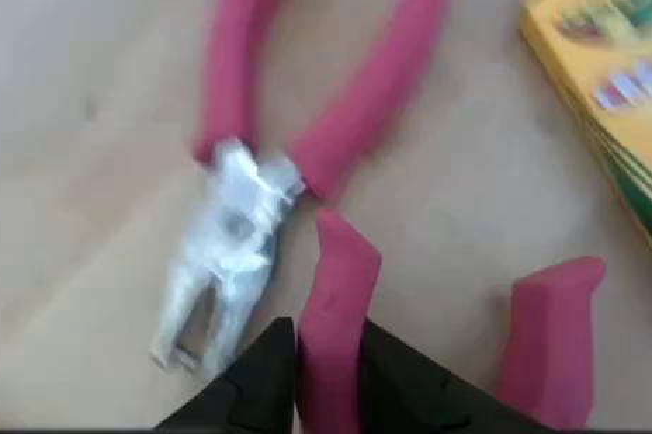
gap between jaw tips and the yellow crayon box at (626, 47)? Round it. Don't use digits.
Eleven centimetres.
